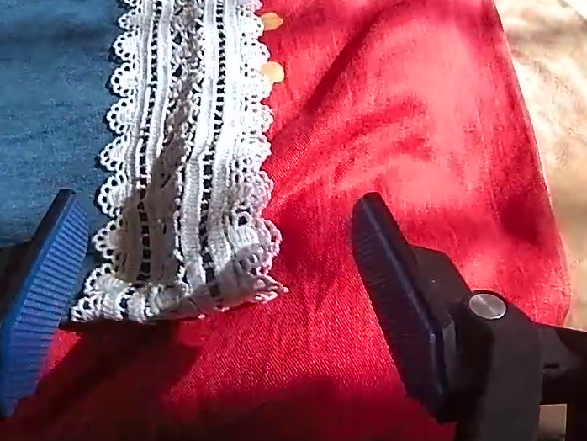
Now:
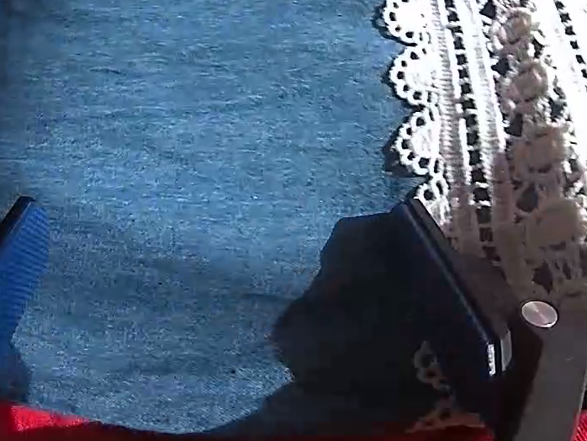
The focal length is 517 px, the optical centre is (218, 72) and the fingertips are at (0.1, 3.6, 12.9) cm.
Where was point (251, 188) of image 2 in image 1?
[17, 185]
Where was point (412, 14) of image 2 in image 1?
[129, 78]
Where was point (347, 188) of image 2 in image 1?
[70, 181]
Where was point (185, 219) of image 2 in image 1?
out of view
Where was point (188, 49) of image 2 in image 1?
out of view
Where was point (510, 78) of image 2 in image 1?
[173, 113]
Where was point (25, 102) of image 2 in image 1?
out of view
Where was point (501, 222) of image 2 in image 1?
[150, 195]
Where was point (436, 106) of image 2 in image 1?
[130, 132]
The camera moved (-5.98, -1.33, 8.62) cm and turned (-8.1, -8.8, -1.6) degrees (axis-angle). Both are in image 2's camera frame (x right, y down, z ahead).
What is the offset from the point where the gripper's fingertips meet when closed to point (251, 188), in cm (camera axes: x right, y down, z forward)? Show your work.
Same point in image 1: (17, 185)
Lens distortion: too large to triangulate
Depth ≈ 12.9 cm
Right of the camera = (x - centre x) * depth / focal length = (251 - 218) * 12.9 / 517 = 0.8 cm
Down from the camera = (y - centre y) * depth / focal length = (188 - 72) * 12.9 / 517 = 2.9 cm
From the fingertips = (right, down, depth) - fingertips = (0.8, 2.9, 12.9) - (0.1, 3.6, 12.9) = (0.7, -0.7, 0.0) cm
Would the fingertips close on that exact spot? yes
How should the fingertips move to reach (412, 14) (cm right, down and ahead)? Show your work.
Same point in image 1: (129, 78)
Lens distortion: small
Without the rotation = (129, 78) rotated by (8.1, 8.8, 1.6) degrees = (210, 3)
Parallax in x = 210 - 412 = -202 px
Pixels from centre = 210 - 218 = -8 px
Depth = (focal length * move right - pixels from centre * move ahead) / parallax = (517 * (-5.98) - (-8) * 8.62) / (-202) = (-3091.66 - (-68.96)) / (-202) = -3022.7 / (-202) = 15.0 cm
Right of the camera ≈ 5.9 cm
Down from the camera ≈ -1.8 cm
From the fingertips = (right, down, depth) - fingertips = (5.9, -1.8, 15.0) - (0.1, 3.6, 12.9) = (5.8, -5.4, 2.1) cm
Would the fingertips close on that exact spot? no
